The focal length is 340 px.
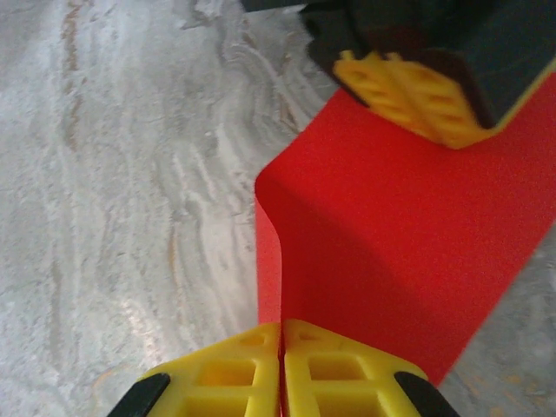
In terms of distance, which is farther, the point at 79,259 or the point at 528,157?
the point at 79,259

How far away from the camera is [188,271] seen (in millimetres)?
142

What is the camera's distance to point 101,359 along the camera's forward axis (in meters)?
0.14

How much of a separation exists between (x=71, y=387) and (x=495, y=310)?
164mm

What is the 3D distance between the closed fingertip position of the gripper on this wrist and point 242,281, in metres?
0.05

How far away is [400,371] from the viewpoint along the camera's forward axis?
0.06 metres

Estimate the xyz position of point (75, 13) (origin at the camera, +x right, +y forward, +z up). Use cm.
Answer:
(-12.8, 21.1, 12.3)

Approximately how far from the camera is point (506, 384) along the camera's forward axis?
110 mm

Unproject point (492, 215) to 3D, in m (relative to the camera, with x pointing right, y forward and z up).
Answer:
(0.078, 0.123, -0.002)

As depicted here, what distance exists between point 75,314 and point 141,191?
0.06 metres

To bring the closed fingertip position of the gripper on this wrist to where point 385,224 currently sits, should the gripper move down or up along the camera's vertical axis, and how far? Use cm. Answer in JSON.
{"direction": "up", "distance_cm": 2.9}

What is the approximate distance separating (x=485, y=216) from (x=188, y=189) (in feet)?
0.40

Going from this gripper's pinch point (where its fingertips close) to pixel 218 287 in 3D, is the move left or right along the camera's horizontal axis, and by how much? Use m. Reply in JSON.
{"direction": "left", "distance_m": 0.026}

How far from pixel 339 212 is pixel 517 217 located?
0.210 feet

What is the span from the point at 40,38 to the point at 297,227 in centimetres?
20.6

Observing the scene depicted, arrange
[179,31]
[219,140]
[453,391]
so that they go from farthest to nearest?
[179,31]
[219,140]
[453,391]

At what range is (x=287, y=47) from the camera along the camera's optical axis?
171 millimetres

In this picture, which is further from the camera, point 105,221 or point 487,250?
point 105,221

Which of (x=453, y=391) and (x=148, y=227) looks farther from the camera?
(x=148, y=227)

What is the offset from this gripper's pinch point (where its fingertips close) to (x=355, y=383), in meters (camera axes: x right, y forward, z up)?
(0.013, -0.034, 0.004)

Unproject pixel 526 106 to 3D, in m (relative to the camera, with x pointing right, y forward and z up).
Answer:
(0.096, 0.130, 0.040)

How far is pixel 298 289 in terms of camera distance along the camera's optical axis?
130mm

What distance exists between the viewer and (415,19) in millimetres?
72

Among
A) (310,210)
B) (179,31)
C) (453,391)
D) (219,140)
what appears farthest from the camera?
(179,31)

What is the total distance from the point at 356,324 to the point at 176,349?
7.0 cm

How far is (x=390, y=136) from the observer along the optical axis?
141 millimetres

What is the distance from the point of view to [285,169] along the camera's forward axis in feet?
0.48
